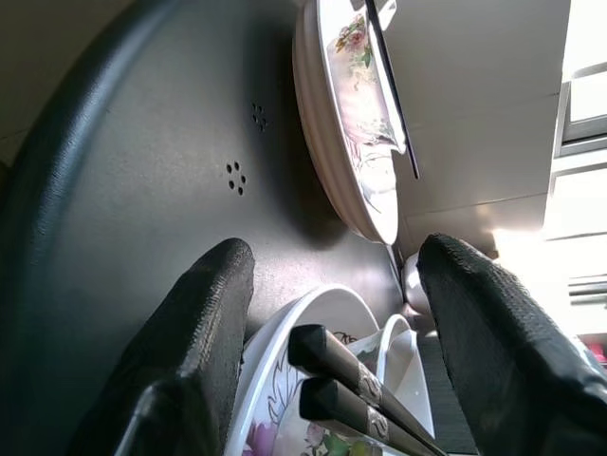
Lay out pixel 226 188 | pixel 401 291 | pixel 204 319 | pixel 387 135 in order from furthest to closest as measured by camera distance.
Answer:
pixel 401 291, pixel 387 135, pixel 226 188, pixel 204 319

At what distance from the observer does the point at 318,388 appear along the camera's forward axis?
85mm

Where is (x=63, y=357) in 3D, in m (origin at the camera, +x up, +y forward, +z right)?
(-0.033, 0.094, -0.059)

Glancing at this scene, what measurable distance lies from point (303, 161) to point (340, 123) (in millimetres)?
44

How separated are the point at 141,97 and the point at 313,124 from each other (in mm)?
137

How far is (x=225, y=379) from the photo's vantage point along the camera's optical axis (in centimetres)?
7.3

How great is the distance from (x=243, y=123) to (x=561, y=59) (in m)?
0.492

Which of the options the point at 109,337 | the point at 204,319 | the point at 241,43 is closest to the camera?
the point at 204,319

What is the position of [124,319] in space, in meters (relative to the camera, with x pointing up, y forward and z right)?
(-0.028, 0.112, -0.052)

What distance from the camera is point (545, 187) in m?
0.700

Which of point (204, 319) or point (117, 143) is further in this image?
point (117, 143)

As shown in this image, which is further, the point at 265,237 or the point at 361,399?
the point at 265,237

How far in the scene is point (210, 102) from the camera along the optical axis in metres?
0.175

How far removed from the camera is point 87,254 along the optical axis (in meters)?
0.105

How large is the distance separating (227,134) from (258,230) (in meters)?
0.050

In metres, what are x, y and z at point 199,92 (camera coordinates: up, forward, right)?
(0.057, 0.168, -0.045)

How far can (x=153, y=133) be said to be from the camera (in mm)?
137

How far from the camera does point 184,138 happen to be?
153 millimetres

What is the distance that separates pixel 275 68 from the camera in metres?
0.252

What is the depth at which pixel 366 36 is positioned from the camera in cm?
29.0

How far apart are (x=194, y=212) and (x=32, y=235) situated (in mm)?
61

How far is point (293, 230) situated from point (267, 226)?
3.4 centimetres
